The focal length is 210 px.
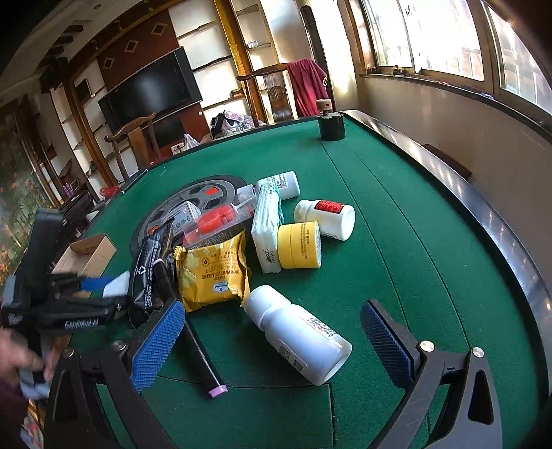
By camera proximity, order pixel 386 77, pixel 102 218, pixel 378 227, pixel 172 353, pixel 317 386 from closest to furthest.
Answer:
pixel 317 386 < pixel 172 353 < pixel 378 227 < pixel 102 218 < pixel 386 77

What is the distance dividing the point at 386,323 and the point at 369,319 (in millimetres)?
16

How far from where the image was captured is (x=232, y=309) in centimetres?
17.9

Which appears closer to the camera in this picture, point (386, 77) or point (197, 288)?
point (197, 288)

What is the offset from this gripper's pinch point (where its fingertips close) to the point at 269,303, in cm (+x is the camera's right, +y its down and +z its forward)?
(-0.3, 0.7, 1.0)

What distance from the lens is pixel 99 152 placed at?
6.514 feet

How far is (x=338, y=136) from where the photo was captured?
0.401 m

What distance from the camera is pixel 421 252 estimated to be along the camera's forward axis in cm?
16.7

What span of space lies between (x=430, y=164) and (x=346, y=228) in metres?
0.221

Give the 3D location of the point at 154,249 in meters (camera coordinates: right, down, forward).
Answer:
(-0.127, 0.011, 0.202)

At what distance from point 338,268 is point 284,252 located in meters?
0.054

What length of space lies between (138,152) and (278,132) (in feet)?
3.059

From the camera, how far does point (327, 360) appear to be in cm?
9.8

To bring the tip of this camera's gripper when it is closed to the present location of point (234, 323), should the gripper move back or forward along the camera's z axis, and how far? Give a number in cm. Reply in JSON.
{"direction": "forward", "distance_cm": 3.8}

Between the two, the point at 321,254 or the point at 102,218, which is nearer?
the point at 321,254

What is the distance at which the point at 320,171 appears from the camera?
1.052 feet

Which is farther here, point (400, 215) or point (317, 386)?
point (400, 215)

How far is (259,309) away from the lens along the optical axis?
0.455 ft

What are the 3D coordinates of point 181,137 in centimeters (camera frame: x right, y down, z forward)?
(-104.4, -115.3, 206.9)

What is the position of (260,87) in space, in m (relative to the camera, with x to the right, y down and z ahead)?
(-0.123, -1.505, 1.715)

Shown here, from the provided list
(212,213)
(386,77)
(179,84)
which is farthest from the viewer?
(179,84)

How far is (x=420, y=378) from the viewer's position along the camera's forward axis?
1.76 inches

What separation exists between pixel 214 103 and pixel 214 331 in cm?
235.8

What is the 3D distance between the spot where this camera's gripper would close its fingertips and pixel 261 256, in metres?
0.054

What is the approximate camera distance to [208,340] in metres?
0.160

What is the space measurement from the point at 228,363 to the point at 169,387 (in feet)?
0.199

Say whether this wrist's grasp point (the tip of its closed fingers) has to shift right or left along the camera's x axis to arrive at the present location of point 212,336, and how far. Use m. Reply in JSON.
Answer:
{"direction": "left", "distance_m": 0.053}
